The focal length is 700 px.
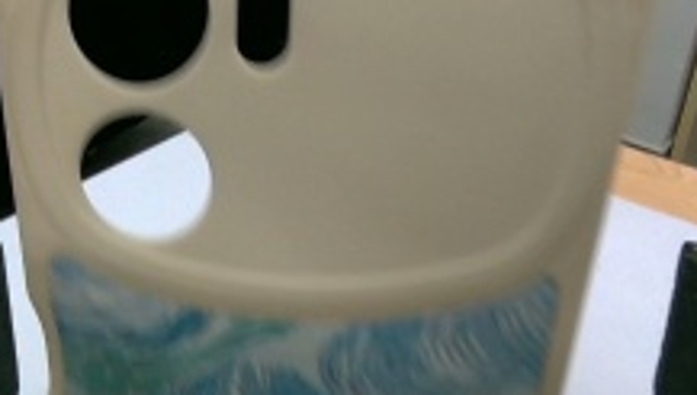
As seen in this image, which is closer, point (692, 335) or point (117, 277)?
point (117, 277)

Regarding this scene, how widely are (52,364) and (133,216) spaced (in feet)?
1.241

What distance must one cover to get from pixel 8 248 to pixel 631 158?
1.437 ft

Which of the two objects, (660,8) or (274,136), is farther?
(660,8)

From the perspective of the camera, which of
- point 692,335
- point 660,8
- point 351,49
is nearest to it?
point 351,49

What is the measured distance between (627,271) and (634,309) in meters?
0.032

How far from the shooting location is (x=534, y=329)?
0.086m

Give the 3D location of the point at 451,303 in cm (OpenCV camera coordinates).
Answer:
(1.2, 1.3, 8.3)

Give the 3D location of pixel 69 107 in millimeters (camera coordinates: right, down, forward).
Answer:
(-31, -10, 76)

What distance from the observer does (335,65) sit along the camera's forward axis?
74 mm

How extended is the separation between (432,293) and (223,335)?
0.026 meters

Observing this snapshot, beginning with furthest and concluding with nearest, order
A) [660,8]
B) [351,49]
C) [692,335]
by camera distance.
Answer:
[660,8], [692,335], [351,49]

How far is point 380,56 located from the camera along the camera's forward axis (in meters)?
0.074

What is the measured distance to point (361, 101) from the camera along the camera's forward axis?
76 millimetres

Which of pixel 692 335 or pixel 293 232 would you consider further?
pixel 692 335

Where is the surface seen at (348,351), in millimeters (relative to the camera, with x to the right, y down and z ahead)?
(0, 19, 85)

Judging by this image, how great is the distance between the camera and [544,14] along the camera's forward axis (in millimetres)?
74

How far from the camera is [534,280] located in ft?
0.273

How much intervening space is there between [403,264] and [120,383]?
0.129 ft

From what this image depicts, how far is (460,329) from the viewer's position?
0.085 m

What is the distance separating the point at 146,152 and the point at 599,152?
482 mm

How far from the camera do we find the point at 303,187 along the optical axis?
7.9 cm

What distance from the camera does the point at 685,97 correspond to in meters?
1.496
